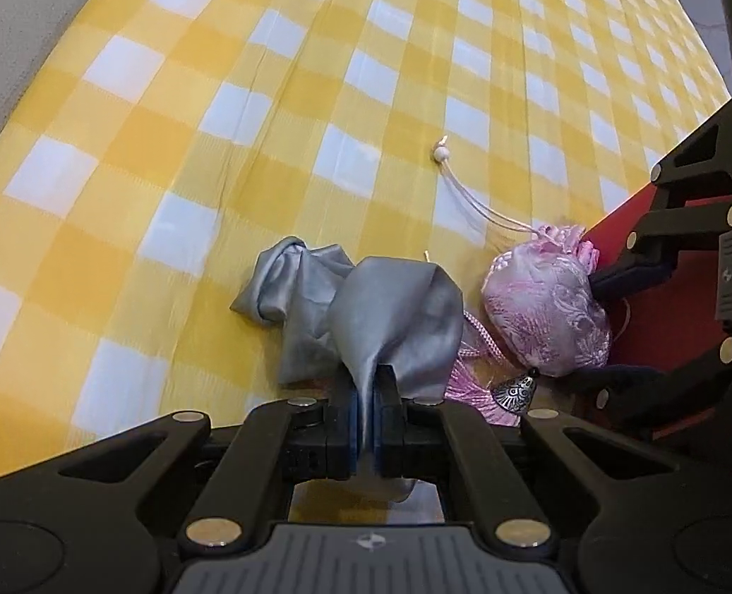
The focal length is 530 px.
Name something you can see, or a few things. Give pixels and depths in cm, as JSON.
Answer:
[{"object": "red box", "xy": [671, 334], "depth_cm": 17.5}, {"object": "pink brocade sachet", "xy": [547, 312], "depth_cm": 18.9}, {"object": "silver-grey satin pouch", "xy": [375, 322], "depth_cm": 14.0}, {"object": "yellow checked cloth", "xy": [368, 29], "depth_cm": 26.3}]

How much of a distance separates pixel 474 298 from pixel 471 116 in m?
0.109

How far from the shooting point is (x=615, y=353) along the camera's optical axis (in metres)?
0.203

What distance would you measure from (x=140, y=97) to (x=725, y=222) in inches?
8.41

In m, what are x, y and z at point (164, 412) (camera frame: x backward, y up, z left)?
(-0.149, -0.036, 0.061)

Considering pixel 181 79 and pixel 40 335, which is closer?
pixel 40 335

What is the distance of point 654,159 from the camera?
332mm

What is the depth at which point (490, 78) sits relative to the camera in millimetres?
287

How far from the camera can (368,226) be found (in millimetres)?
209

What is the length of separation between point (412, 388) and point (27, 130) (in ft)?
0.547

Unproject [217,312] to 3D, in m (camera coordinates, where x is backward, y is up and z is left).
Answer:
(-0.170, -0.005, 0.049)

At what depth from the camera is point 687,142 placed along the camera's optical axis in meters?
0.148

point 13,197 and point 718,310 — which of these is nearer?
point 718,310

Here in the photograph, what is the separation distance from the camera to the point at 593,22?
396mm

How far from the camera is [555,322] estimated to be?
0.189m

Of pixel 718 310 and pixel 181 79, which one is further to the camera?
pixel 181 79

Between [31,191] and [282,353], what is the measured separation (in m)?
0.106

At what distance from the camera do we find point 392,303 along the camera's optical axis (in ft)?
0.479
